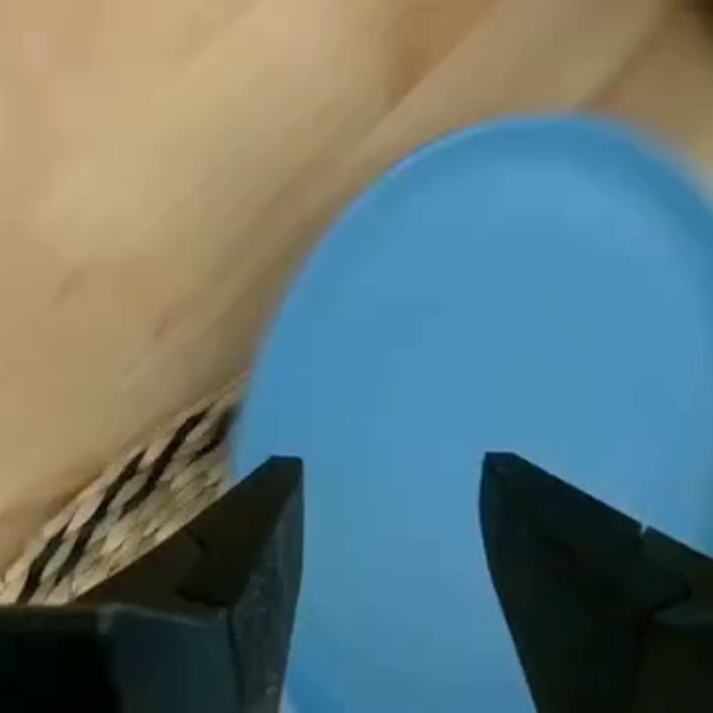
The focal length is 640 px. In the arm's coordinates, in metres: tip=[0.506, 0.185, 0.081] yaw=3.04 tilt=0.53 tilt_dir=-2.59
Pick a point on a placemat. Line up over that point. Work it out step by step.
Placemat: at (117, 508)
Spot straight below the gripper: (276, 421)
Error right in the picture ≈ -0.038 m
Error up in the picture ≈ -0.023 m
Picture right, in the arm's axes = (cos(yaw), sin(yaw)) = (cos(3.04), sin(3.04)) = (-0.995, 0.101)
Picture up, in the arm's axes = (-sin(yaw), cos(yaw)) = (-0.101, -0.995)
Move = error right · picture right + error up · picture up = -0.038 · (-0.995, 0.101) + (-0.023) · (-0.101, -0.995) = (0.040, 0.019) m
Goal = tip + move = (0.506, 0.185) + (0.040, 0.019) = (0.546, 0.204) m
Distance to move = √(0.040² + 0.019²) = 0.044 m
Lined up already (within 0.02 m)? 0.044 ≥ 0.02, so no
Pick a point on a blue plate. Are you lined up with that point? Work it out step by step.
Blue plate: at (523, 339)
Spot straight below the gripper: (276, 421)
Error right in the picture ≈ 0.084 m
Error up in the picture ≈ 0.021 m
Picture right, in the arm's axes = (cos(yaw), sin(yaw)) = (cos(3.04), sin(3.04)) = (-0.995, 0.101)
Picture up, in the arm's axes = (-sin(yaw), cos(yaw)) = (-0.101, -0.995)
Move = error right · picture right + error up · picture up = 0.084 · (-0.995, 0.101) + 0.021 · (-0.101, -0.995) = (-0.086, -0.012) m
Goal = tip + move = (0.506, 0.185) + (-0.086, -0.012) = (0.420, 0.173) m
Distance to move = √((-0.086)² + (-0.012)²) = 0.087 m
Lined up (within 0.02 m)? 0.087 ≥ 0.02, so no
